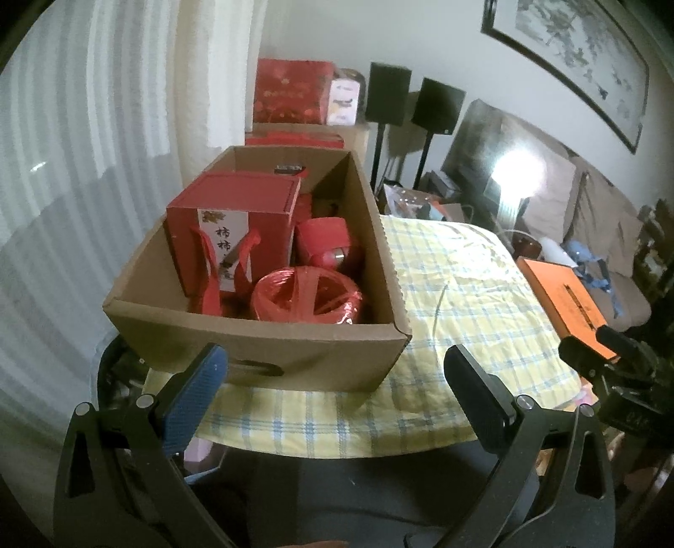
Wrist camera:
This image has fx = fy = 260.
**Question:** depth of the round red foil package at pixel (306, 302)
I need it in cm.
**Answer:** 20.8 cm

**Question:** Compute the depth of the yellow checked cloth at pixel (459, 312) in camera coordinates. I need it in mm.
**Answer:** 338 mm

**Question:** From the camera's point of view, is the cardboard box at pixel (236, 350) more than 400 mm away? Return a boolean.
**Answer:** False

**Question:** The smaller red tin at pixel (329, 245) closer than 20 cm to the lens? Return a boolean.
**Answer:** False

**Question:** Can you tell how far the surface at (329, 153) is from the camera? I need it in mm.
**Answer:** 439 mm

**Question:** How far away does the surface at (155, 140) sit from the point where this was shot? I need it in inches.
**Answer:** 12.3 in

